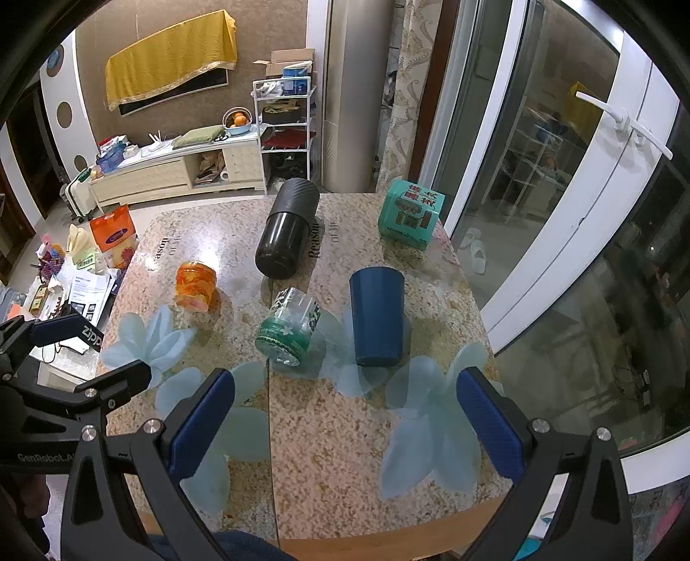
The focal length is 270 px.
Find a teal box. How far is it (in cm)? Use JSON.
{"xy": [409, 212], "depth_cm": 39.8}
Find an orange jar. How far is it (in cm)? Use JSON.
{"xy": [196, 286], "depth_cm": 32.4}
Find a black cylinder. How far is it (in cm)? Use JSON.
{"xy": [286, 228], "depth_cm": 37.8}
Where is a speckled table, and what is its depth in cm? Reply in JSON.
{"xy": [346, 452], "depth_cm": 27.4}
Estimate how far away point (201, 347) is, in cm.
33.2
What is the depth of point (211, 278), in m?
0.349
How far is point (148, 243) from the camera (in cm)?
43.9
